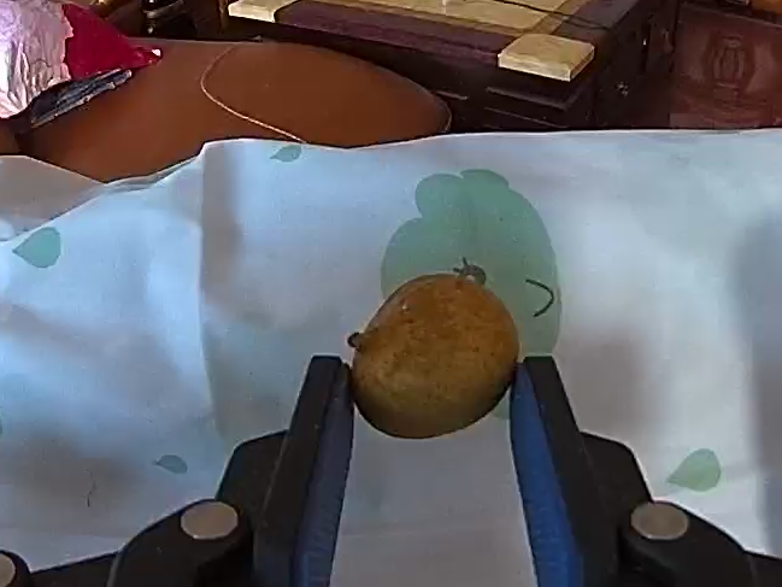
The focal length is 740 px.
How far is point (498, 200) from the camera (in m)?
0.192
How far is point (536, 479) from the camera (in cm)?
9.4
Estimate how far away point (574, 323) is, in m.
0.181
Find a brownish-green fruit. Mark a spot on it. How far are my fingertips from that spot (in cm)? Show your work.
Where the fingertips would meet: at (431, 393), depth ≈ 12.9 cm
Brownish-green fruit: at (433, 362), depth ≈ 11.1 cm
Ahead = object depth - fingertip depth = 11.1 - 12.9 = -1.8 cm
Right of the fingertips ≈ 0.0 cm
Down from the fingertips ≈ -1.0 cm
Distance = sqrt(ahead^2 + right^2 + down^2) = sqrt((-1.8)^2 + 0.0^2 + (-1.0)^2) = 2.1 cm
